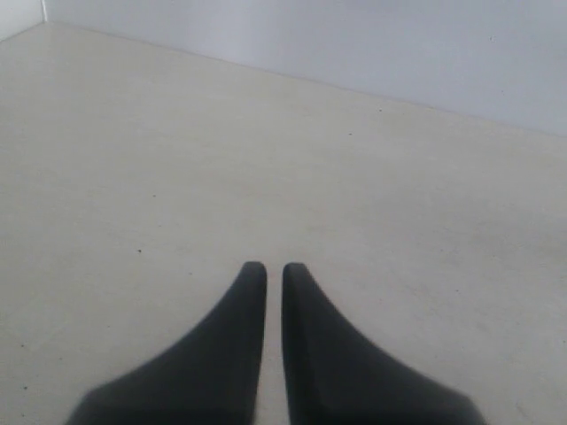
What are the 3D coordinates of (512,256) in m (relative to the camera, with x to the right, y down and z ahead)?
(0.212, 0.058, 0.405)

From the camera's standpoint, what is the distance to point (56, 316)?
0.912 ft

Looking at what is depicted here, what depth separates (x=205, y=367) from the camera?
0.065 metres

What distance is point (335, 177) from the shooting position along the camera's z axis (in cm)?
45.8

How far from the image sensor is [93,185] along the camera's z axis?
38.1 centimetres

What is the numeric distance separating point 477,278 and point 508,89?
1.198 feet

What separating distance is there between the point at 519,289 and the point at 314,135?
266 millimetres

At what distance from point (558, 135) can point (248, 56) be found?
0.467 m

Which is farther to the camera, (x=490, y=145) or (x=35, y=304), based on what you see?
(x=490, y=145)

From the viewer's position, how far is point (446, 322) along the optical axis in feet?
1.078

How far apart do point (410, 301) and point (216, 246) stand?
6.20 inches

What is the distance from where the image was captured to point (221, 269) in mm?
330

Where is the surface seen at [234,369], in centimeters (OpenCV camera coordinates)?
(-0.7, 2.6, 6.4)

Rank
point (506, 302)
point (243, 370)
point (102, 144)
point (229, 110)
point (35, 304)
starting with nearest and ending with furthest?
point (243, 370) → point (35, 304) → point (506, 302) → point (102, 144) → point (229, 110)

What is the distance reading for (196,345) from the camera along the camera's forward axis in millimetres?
73

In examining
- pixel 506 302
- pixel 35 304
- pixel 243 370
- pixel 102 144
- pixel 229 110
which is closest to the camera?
pixel 243 370

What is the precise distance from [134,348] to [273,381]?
88 mm

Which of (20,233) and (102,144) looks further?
(102,144)

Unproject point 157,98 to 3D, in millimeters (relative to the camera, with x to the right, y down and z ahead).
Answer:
(-149, -113, 525)

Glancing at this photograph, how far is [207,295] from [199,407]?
0.266 metres

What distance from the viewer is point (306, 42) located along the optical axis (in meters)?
0.612

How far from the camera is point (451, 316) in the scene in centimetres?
33.4

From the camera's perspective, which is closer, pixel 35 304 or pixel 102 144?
pixel 35 304
